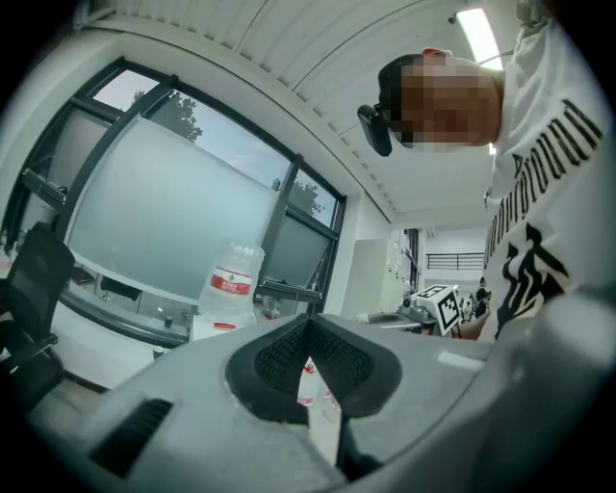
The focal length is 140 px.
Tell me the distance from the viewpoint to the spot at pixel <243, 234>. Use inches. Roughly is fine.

about 49 inches

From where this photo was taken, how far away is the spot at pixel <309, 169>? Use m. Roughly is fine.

about 1.79 meters

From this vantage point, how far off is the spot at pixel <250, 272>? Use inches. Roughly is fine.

about 28 inches

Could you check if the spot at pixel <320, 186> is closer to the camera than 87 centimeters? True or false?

false

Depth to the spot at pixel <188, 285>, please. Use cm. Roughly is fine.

about 94 centimeters

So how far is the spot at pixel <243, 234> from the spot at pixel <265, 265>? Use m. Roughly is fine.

about 0.35 meters

